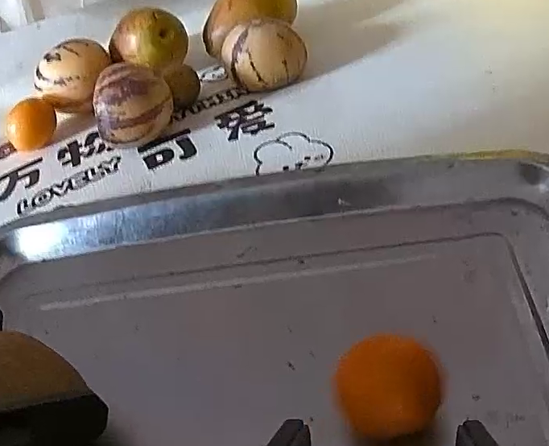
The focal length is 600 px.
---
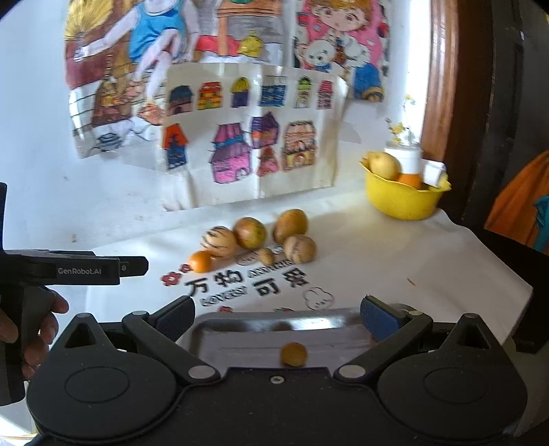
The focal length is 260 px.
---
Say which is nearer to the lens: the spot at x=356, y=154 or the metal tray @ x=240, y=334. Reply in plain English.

The metal tray @ x=240, y=334 is nearer.

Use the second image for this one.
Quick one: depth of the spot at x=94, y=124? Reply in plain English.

About 30.7 centimetres.

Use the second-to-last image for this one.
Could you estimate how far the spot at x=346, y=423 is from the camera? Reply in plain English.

19.2 centimetres.

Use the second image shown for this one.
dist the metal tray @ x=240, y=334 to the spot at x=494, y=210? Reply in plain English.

That's roughly 85.2 centimetres.

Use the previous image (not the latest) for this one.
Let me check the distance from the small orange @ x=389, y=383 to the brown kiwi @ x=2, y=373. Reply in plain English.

I'd say 12.2 centimetres.

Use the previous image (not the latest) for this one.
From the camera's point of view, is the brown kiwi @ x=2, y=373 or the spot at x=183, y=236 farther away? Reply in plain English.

I think the spot at x=183, y=236.

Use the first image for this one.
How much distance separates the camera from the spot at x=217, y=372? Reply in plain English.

The spot at x=217, y=372 sits about 21.9 centimetres away.

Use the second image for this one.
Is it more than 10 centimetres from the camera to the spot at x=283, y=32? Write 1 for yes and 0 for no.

1

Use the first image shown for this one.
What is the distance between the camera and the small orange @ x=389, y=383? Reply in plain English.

Roughly 16.8 centimetres from the viewpoint.

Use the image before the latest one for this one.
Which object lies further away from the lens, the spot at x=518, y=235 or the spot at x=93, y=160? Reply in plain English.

The spot at x=93, y=160 is more distant.

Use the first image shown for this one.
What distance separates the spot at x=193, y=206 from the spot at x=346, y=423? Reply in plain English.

About 12.9 centimetres apart.

